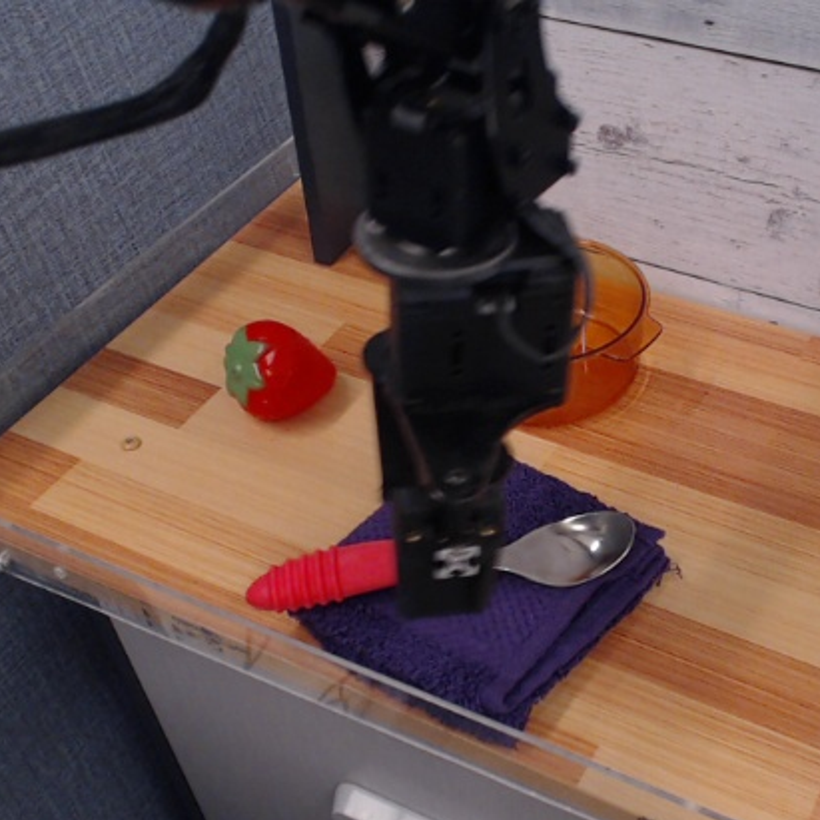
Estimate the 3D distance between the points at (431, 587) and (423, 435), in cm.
5.2
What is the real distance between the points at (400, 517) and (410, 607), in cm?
3.7
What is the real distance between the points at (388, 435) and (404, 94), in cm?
12.6
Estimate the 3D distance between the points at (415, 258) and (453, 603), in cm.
10.7
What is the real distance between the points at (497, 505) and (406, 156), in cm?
9.2
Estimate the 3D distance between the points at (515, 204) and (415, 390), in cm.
5.9
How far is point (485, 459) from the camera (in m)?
0.310
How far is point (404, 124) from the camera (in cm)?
28.1
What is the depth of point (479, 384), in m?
0.326
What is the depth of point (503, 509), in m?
0.321
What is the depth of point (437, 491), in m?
0.302
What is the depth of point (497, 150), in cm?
27.9
